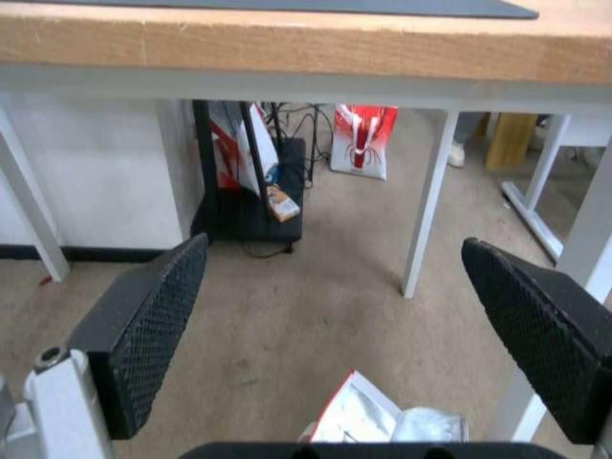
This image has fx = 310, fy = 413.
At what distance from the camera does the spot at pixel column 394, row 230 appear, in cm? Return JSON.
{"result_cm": 131.6}

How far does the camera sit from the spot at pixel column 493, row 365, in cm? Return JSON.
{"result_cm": 90.7}

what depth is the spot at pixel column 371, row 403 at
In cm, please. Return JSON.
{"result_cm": 51.6}

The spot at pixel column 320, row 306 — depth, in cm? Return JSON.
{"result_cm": 103.1}

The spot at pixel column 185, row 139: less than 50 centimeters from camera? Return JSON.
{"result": false}

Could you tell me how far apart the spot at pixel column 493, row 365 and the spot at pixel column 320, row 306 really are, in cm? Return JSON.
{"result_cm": 53.1}

